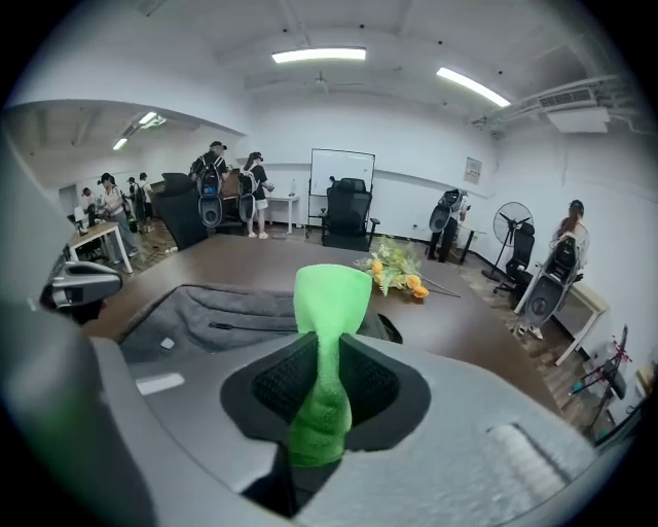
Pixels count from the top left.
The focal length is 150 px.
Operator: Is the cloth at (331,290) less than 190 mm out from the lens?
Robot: yep
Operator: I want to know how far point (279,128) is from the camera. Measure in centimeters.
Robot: 263.9 cm or so.
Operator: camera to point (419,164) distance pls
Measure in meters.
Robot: Maybe 2.627 m.
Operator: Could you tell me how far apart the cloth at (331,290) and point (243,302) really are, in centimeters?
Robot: About 23.3 cm.
